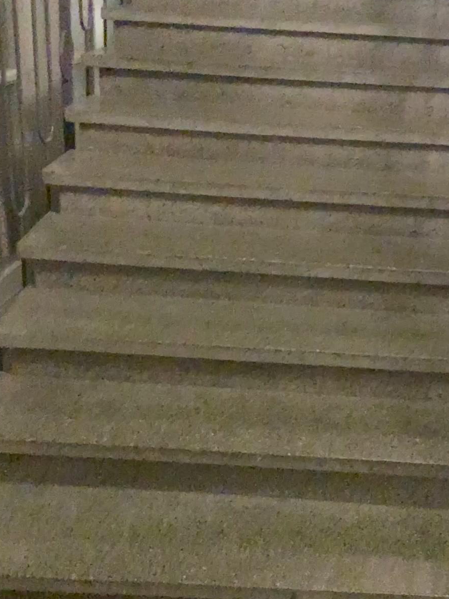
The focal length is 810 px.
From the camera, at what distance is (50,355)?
95.5 inches

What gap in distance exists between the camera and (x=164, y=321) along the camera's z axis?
93.2 inches

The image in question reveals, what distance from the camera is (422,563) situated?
6.31ft

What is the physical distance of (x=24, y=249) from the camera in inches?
102

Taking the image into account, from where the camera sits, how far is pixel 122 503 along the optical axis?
2.09m

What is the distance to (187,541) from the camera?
77.2 inches

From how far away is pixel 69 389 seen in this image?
226 cm

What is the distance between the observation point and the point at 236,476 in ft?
7.27

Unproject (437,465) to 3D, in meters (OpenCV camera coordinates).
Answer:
(0.56, 0.44, 2.11)

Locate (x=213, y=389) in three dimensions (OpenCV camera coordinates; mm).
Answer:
(-29, 249, 2217)

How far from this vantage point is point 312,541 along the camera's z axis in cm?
198
